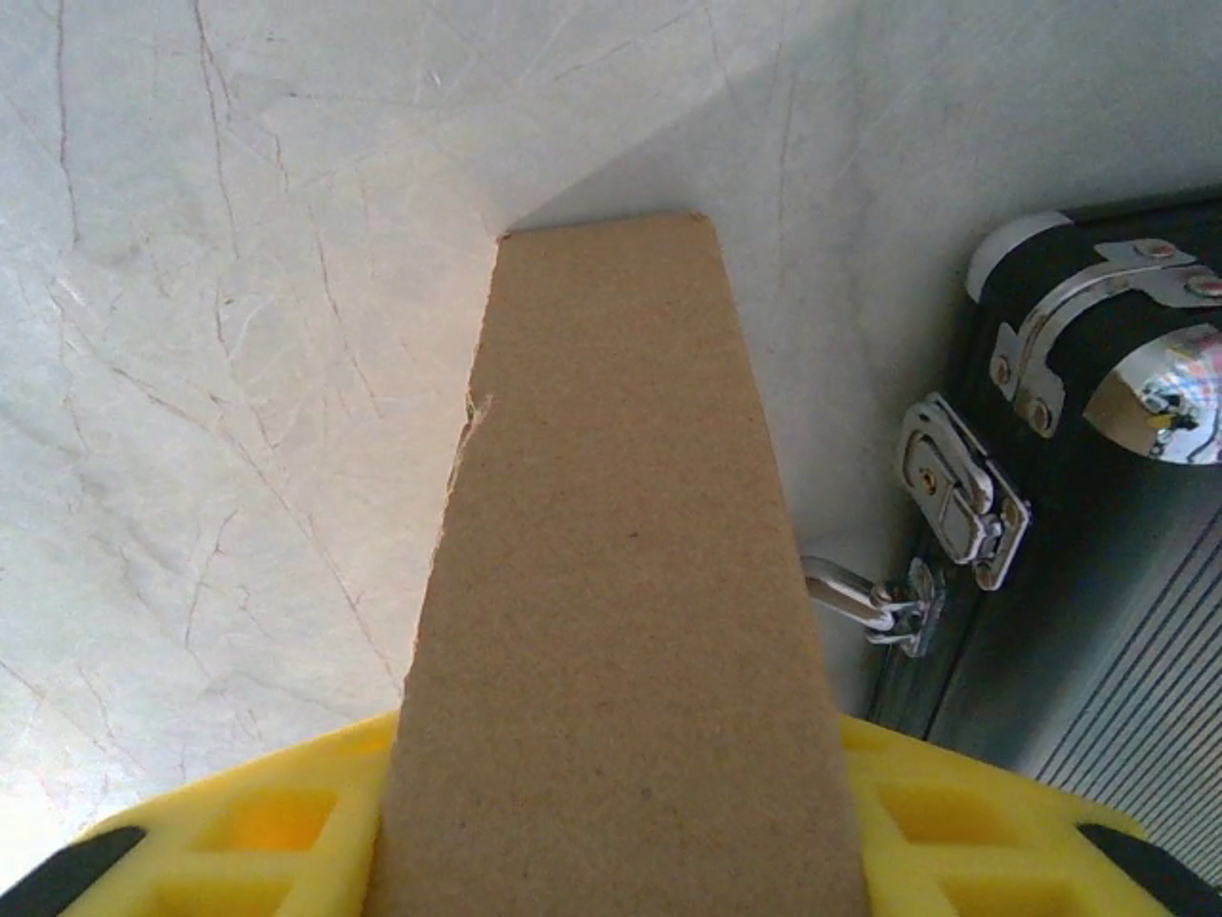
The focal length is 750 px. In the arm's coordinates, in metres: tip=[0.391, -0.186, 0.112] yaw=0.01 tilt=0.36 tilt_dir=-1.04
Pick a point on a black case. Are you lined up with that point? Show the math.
Black case: pixel (1075, 677)
Where the gripper would land: (521, 331)
Offset right in the picture ≈ 0.103 m
Offset up in the picture ≈ -0.051 m
Picture right, in the arm's axes = (cos(yaw), sin(yaw)) = (cos(0.01), sin(0.01)) = (1.000, 0.010)
Picture up, in the arm's axes = (-sin(yaw), cos(yaw)) = (-0.010, 1.000)
Move = offset right * picture right + offset up * picture up = 0.103 * (1.000, 0.010) + (-0.051) * (-0.010, 1.000) = (0.104, -0.050) m
New position = tip + move = (0.391, -0.186) + (0.104, -0.050) = (0.495, -0.236) m
Distance to move = sqrt(0.104^2 + (-0.050)^2) = 0.115 m
Lined up (within 0.02 m)? 0.115 >= 0.02, so no
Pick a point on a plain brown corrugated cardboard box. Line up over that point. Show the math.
Plain brown corrugated cardboard box: pixel (617, 746)
Where the gripper would land: (521, 331)
Offset right in the picture ≈ -0.002 m
Offset up in the picture ≈ 0.026 m (measured in the arm's xy plane; from this camera angle, the point appears below the landing spot)
Picture right, in the arm's axes = (cos(yaw), sin(yaw)) = (cos(0.01), sin(0.01)) = (1.000, 0.010)
Picture up, in the arm's axes = (-sin(yaw), cos(yaw)) = (-0.010, 1.000)
Move = offset right * picture right + offset up * picture up = -0.002 * (1.000, 0.010) + 0.026 * (-0.010, 1.000) = (-0.002, 0.026) m
New position = tip + move = (0.391, -0.186) + (-0.002, 0.026) = (0.389, -0.160) m
Distance to move = sqrt((-0.002)^2 + 0.026^2) = 0.026 m
Lined up before the move (within 0.02 m)? 0.026 >= 0.02, so no
